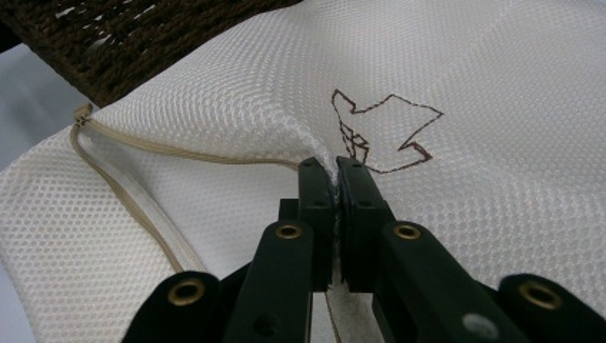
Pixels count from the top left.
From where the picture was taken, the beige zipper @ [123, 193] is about 17.1 centimetres away.
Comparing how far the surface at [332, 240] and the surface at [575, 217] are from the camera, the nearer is the surface at [332, 240].
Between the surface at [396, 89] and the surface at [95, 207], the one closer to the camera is the surface at [95, 207].
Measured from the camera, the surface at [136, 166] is 17.3 centimetres away.
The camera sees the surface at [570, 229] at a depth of 12.0 centimetres.
